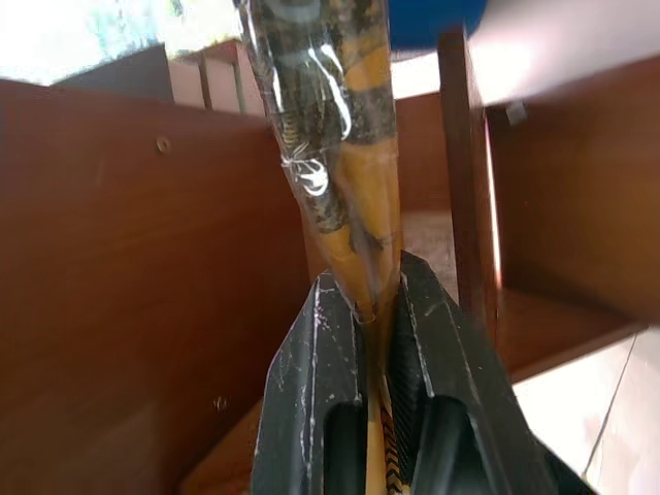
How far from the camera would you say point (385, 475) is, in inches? 3.1 in
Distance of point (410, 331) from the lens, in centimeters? 6.7 cm
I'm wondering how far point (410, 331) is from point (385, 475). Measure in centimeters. 3.4 cm
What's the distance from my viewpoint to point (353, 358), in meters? 0.063 m
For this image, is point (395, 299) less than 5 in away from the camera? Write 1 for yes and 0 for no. 1
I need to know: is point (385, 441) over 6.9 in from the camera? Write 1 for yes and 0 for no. 0
